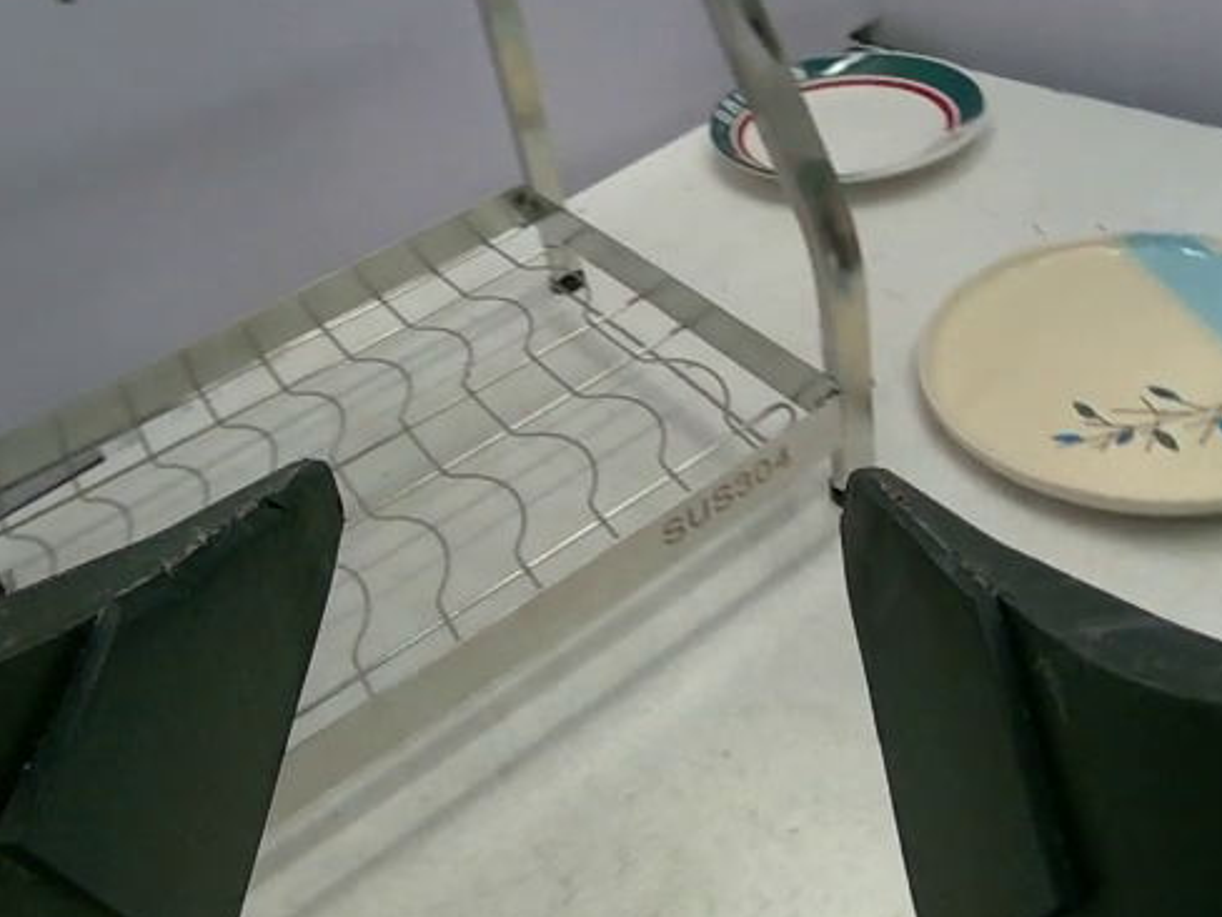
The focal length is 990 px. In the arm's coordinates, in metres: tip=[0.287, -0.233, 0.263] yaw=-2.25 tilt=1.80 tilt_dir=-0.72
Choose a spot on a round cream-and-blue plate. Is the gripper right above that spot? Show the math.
Round cream-and-blue plate: pixel (1135, 374)
Spot straight below the gripper: below the image
Error right in the image ≈ 0.227 m
Error up in the image ≈ 0.286 m
Image right, in the arm's axes = (cos(yaw), sin(yaw)) = (cos(-2.25), sin(-2.25)) = (-0.628, -0.778)
Image up, in the arm's axes = (-sin(yaw), cos(yaw)) = (0.778, -0.628)
Move = error right * image right + error up * image up = 0.227 * (-0.628, -0.778) + 0.286 * (0.778, -0.628) = (0.080, -0.356) m
Target = tip + move = (0.287, -0.233) + (0.080, -0.356) = (0.367, -0.589) m
Length of the move = sqrt(0.080^2 + (-0.356)^2) = 0.365 m
Lined up (within 0.02 m)? 0.365 >= 0.02, so no
